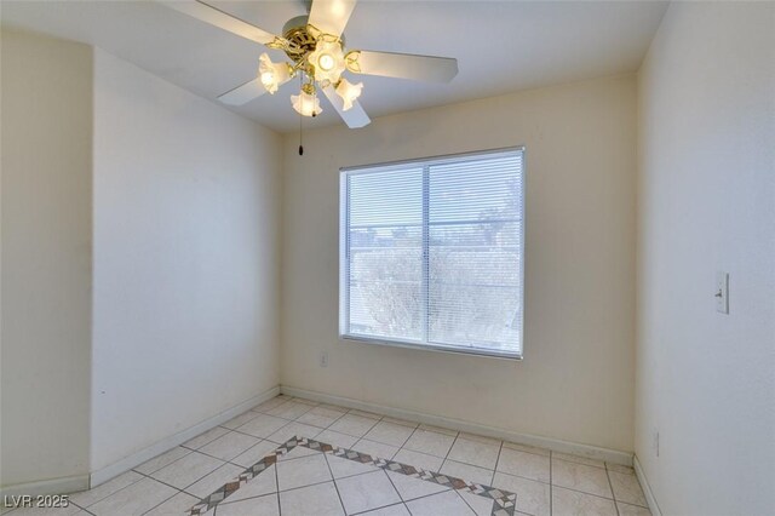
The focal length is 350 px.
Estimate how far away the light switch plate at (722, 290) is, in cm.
111.3
